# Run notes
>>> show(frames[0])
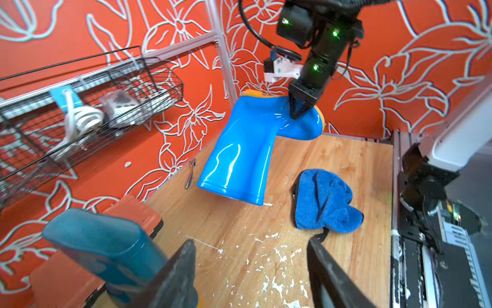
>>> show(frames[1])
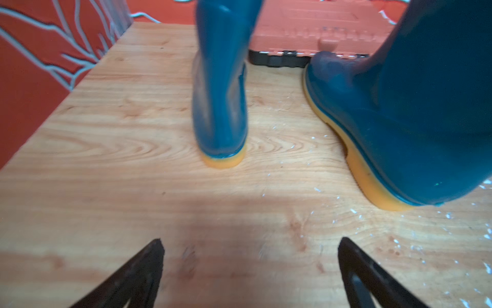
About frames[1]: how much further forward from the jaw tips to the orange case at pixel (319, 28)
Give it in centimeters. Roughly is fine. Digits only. 28
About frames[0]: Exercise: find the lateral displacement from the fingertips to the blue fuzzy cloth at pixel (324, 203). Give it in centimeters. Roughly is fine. 19 right
